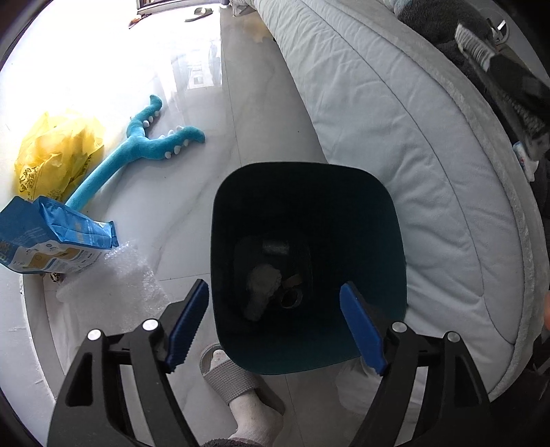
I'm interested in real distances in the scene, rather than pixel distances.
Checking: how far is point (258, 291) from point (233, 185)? Best guess: 0.283 m.
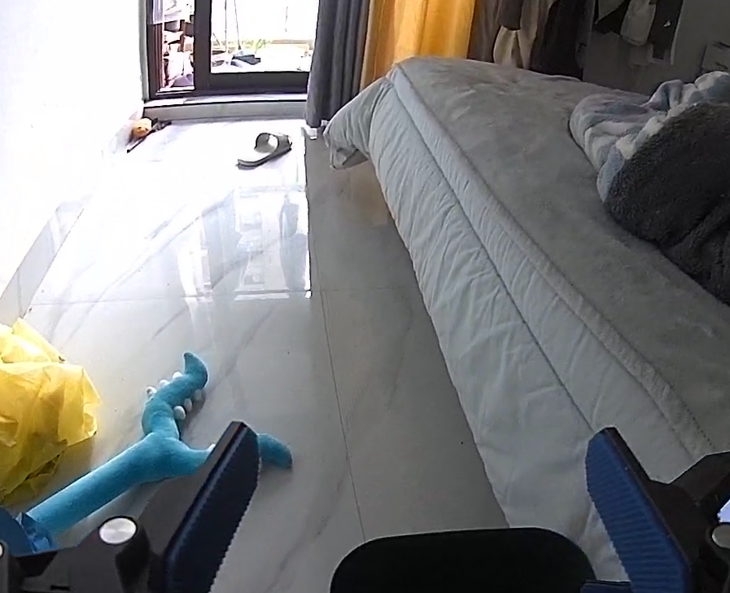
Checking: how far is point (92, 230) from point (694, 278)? Best guess: 1.375 m.
